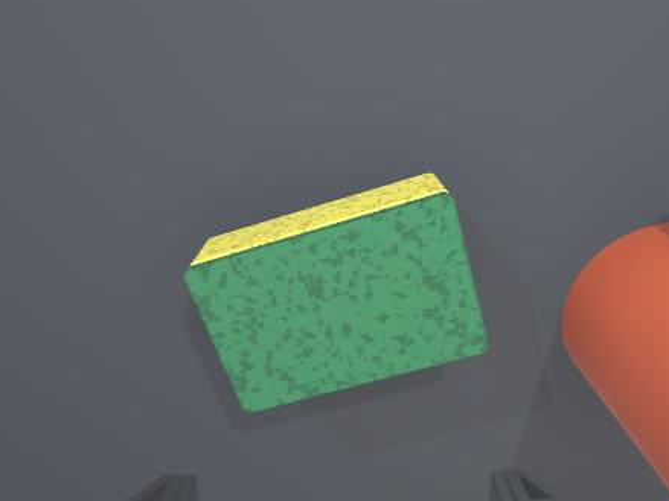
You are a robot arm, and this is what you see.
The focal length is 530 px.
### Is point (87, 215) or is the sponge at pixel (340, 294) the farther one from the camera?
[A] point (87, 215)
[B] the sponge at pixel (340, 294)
A

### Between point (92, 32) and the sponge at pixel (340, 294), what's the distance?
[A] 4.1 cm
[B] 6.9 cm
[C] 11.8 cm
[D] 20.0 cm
C

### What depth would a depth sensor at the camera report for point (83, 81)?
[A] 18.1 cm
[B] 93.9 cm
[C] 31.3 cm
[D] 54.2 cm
A

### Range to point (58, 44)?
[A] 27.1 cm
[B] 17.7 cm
B

